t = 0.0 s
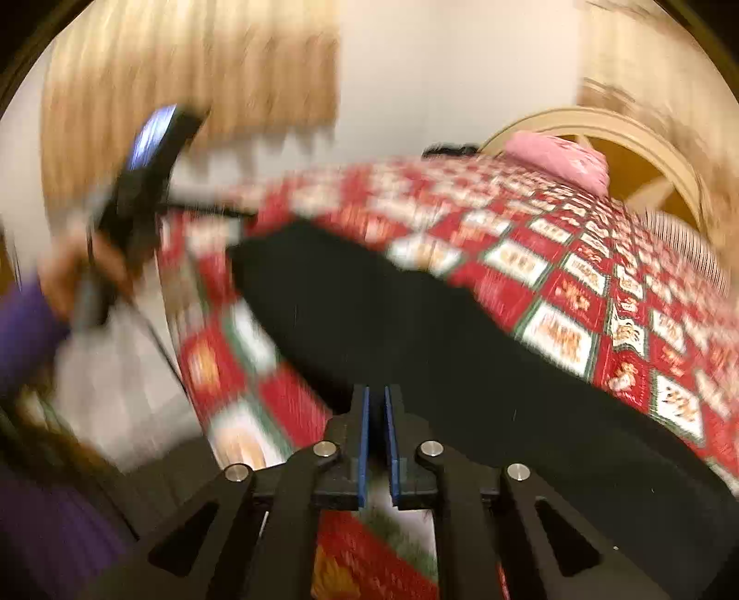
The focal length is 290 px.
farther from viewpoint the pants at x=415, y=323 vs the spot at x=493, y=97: The spot at x=493, y=97.
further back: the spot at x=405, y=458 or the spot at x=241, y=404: The spot at x=241, y=404.
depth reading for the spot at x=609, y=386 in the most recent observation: 19 cm.
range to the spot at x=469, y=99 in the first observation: 153 cm.
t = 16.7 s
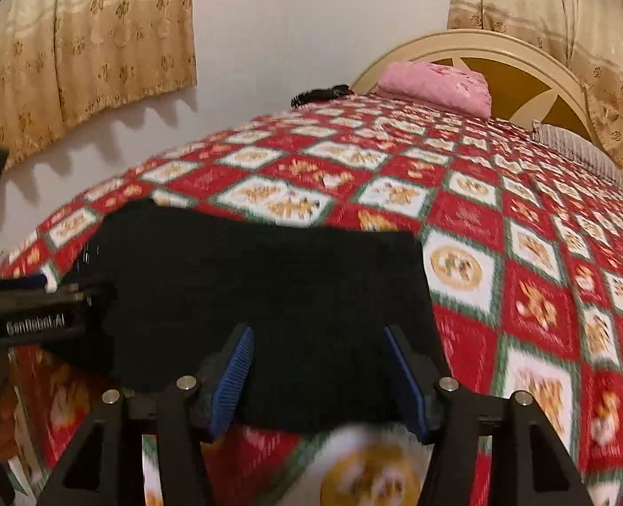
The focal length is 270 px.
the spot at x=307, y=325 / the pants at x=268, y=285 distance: 4 cm.
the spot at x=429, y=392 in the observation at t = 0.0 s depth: 18 cm.
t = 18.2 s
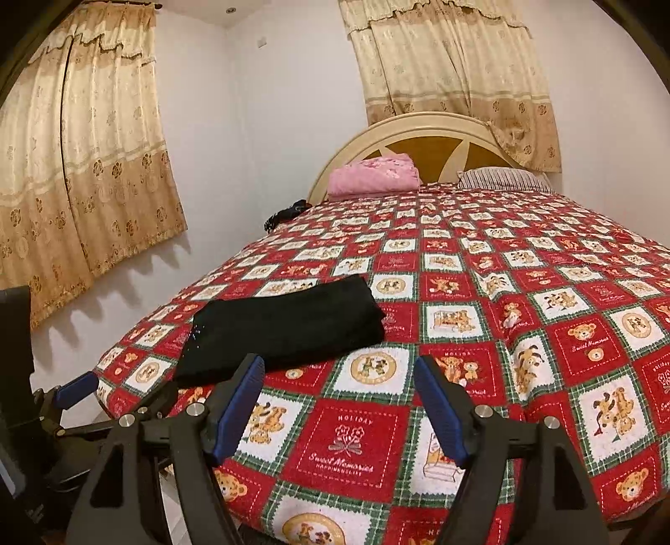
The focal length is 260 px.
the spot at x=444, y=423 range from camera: 8 cm.
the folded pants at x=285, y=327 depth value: 34 cm.
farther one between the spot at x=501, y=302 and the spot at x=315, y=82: The spot at x=315, y=82.
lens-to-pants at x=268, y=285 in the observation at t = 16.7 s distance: 17 cm.
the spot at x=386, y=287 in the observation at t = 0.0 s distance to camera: 25 cm.
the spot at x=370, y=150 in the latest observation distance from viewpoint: 175 cm.
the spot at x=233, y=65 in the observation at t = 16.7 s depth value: 134 cm.
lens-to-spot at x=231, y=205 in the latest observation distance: 190 cm.
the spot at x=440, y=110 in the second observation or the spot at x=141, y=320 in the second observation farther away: The spot at x=440, y=110 in the second observation.
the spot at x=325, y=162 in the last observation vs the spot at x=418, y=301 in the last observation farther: The spot at x=325, y=162 in the last observation.
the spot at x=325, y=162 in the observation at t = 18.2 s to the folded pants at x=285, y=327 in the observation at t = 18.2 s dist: 192 cm.
